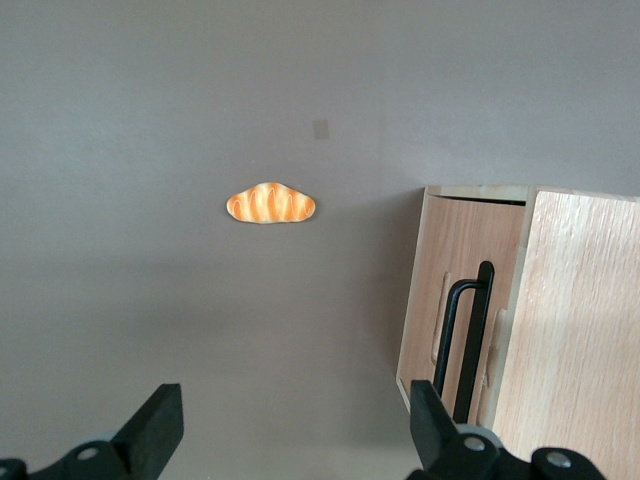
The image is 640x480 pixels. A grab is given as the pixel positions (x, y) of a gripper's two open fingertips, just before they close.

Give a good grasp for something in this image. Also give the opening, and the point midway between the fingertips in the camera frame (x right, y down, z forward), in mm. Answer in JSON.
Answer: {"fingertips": [[271, 177], [272, 227]], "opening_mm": 77, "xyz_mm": [-81, -68, 614]}

